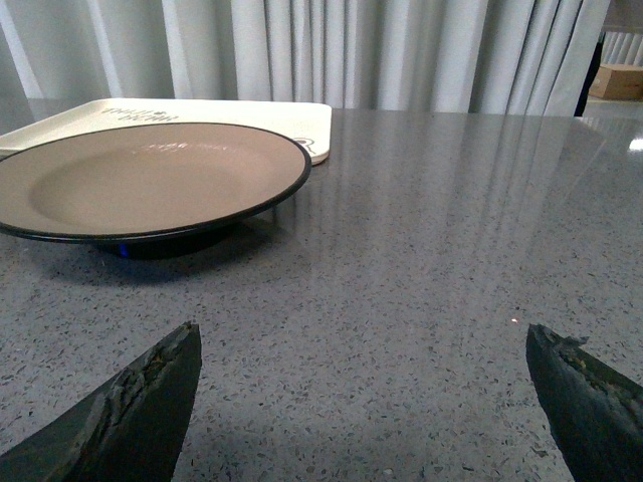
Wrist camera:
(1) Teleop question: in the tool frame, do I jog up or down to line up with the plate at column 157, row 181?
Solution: down
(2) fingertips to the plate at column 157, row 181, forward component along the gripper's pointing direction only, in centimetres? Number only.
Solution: 24.4
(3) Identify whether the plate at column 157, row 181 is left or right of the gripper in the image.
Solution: left
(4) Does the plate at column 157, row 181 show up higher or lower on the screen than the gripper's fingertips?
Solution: higher
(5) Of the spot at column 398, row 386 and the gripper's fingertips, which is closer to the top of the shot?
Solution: the gripper's fingertips
